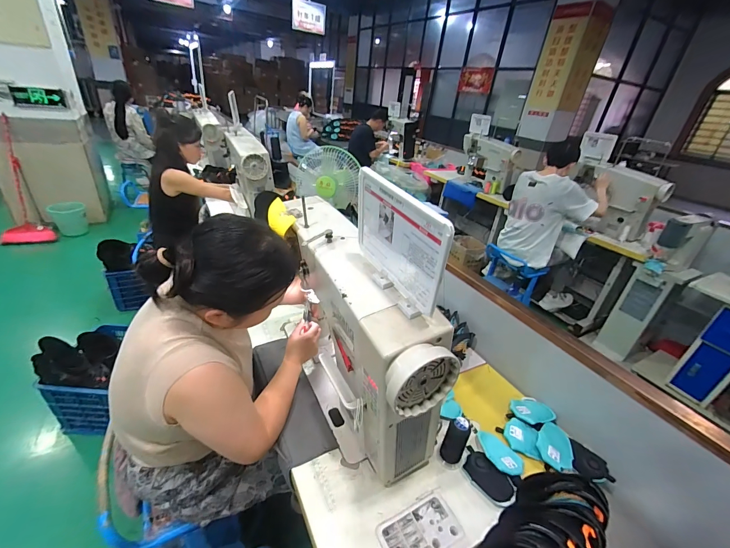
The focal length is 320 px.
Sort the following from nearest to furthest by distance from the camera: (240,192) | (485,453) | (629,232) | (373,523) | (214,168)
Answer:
(373,523) → (485,453) → (240,192) → (629,232) → (214,168)

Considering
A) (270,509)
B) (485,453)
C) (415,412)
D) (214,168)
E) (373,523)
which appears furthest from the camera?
(214,168)

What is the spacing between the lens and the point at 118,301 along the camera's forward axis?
2.242 m

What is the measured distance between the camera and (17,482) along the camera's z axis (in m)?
1.378

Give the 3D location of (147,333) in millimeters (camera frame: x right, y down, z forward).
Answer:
(-409, 112, 606)

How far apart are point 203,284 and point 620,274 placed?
274.4 cm

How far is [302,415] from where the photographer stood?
802 mm

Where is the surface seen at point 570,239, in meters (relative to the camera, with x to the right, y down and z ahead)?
(1.557, -0.261, 2.434)

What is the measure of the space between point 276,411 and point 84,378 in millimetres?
1255

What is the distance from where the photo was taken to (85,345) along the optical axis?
5.084ft

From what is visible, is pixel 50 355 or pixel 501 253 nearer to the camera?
pixel 50 355

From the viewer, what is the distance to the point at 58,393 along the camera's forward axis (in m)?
1.362

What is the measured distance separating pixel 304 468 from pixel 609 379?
0.750 metres

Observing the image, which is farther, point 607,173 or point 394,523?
point 607,173

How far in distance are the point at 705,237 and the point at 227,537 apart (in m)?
2.666

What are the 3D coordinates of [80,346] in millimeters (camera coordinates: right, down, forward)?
(-1352, 343, 1529)

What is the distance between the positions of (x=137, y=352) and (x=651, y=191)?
8.716 ft

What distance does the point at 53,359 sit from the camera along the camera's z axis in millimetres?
1322

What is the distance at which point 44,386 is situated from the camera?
1.338 m

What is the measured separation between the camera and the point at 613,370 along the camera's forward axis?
2.543 ft

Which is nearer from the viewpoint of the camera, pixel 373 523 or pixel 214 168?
pixel 373 523

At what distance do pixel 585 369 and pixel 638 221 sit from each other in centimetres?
181.4

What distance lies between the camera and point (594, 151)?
7.437 ft
